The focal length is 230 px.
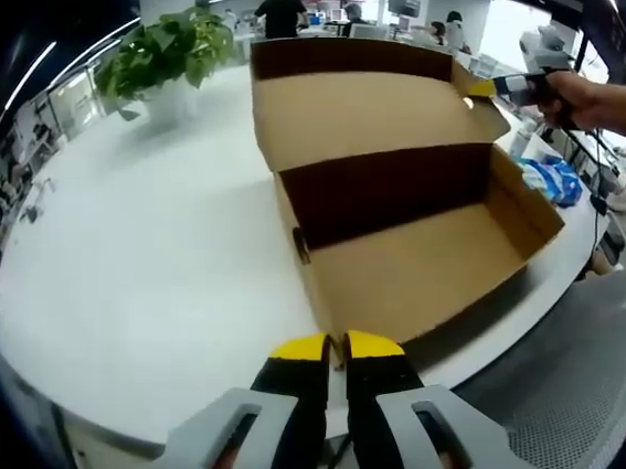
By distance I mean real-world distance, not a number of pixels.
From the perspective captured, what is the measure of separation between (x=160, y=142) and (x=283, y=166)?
0.426 metres

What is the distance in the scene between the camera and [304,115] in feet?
0.727

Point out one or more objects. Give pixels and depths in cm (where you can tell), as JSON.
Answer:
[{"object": "shoe box", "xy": [417, 232], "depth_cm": 23.7}, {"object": "potted plant", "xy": [169, 55]}, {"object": "grey mesh chair", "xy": [572, 386]}, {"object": "white round table", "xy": [141, 265], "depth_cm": 24.4}]

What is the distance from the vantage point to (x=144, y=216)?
11.54 inches

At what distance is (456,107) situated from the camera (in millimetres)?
248

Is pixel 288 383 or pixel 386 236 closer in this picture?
pixel 288 383

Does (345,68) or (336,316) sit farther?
(345,68)

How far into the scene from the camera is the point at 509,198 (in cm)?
22.7

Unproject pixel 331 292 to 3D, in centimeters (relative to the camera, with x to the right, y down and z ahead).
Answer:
(1.7, 5.6, 21.7)

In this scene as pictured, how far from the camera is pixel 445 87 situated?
0.852 feet

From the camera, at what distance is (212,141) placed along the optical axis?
1.314 ft

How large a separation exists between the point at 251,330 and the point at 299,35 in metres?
3.145

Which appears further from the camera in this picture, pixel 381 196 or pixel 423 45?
pixel 423 45

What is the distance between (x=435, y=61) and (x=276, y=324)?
0.409 m

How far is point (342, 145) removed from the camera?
21.4 centimetres

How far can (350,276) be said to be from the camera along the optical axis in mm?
223

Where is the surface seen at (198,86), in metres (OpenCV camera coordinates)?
(-0.245, -0.297, 0.365)

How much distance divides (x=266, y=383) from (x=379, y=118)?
0.844 ft
